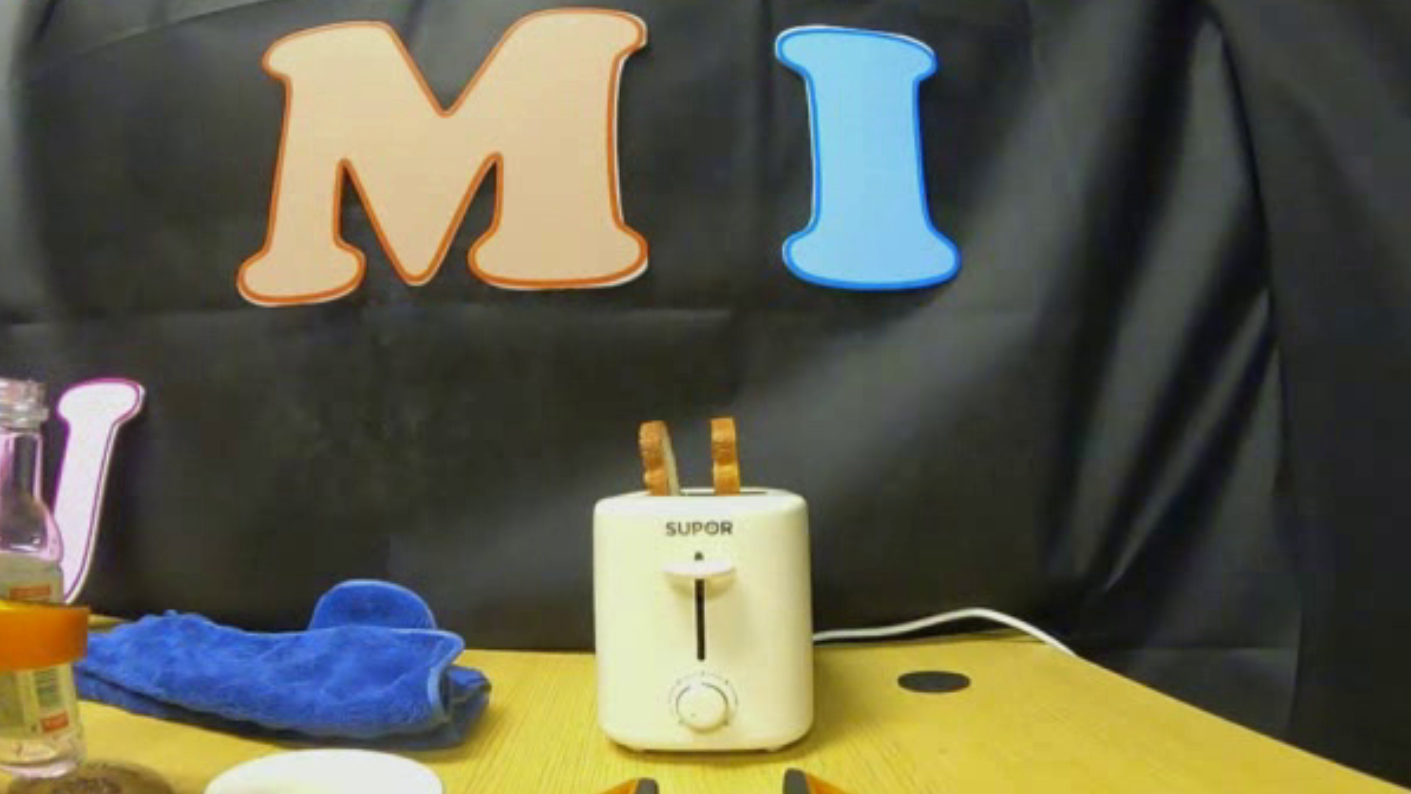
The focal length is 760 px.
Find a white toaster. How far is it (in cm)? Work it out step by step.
Position in the image: (703, 561)
Edges: (596, 624), (809, 617)
Size in the image = √((809 − 596)² + (624 − 617)²) = 213 px
True size ≈ 12.3 cm
Depth = focal length × true size / size in the image = 760 × 12.3 / 213 = 43.9 cm
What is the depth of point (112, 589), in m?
0.612
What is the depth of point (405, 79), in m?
0.565
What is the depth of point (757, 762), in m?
0.412
